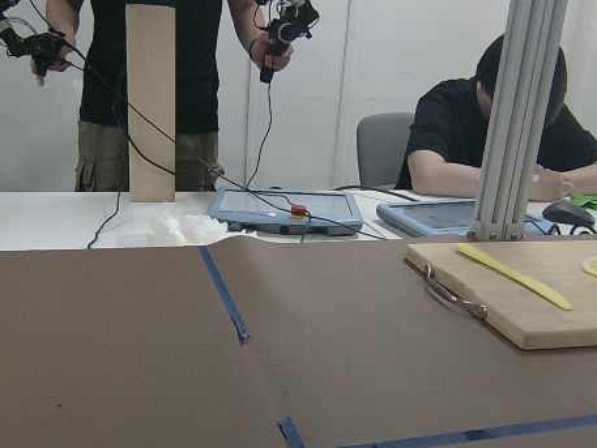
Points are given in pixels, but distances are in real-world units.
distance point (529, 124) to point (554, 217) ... 65.0 cm
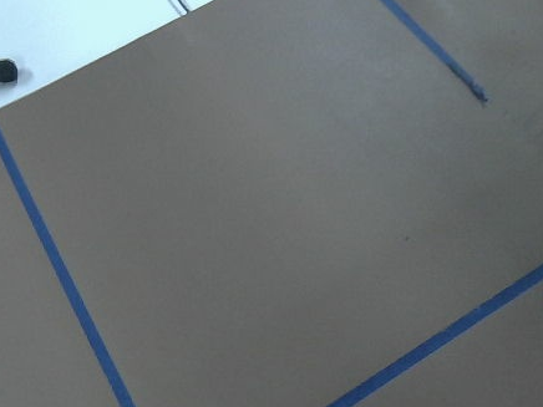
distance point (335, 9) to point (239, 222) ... 25.5 cm
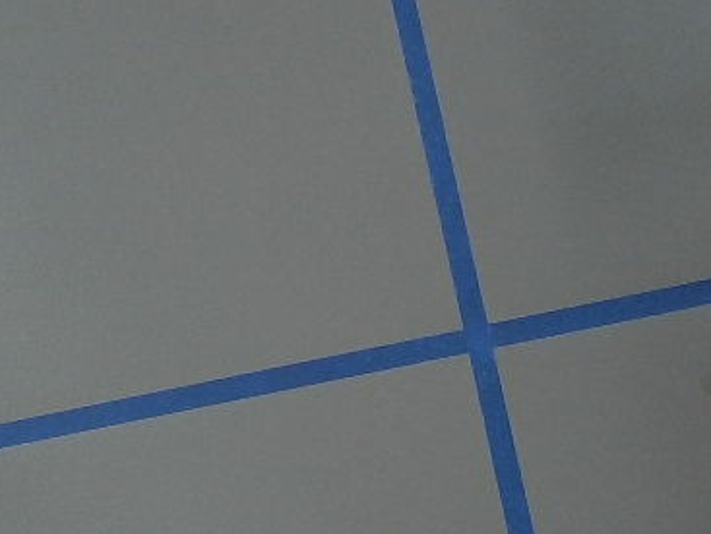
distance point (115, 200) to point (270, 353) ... 9.4 cm
